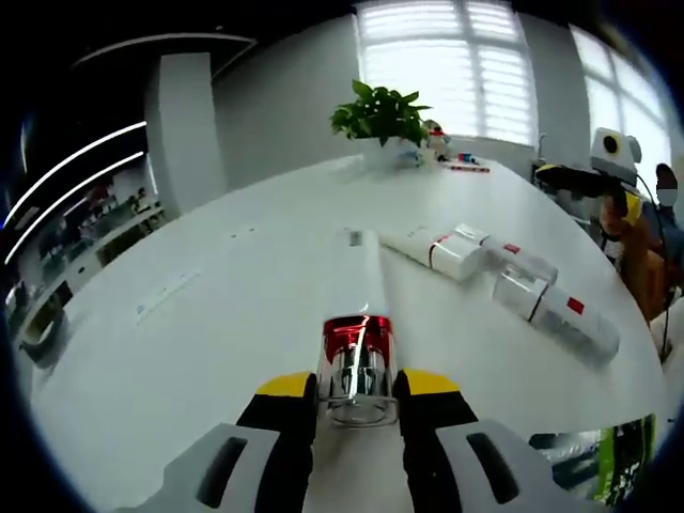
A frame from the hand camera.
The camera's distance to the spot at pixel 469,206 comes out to 0.355 m.
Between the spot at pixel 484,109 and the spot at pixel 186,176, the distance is 3.024 m.
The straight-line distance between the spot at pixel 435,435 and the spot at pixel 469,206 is 0.388 m.
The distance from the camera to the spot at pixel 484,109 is 1.421 m.
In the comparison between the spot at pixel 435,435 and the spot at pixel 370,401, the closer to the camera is the spot at pixel 435,435.
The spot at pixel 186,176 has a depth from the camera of 1.763 m.
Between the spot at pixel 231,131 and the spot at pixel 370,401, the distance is 3.604 m.
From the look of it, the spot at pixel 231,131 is 2.473 m from the camera.
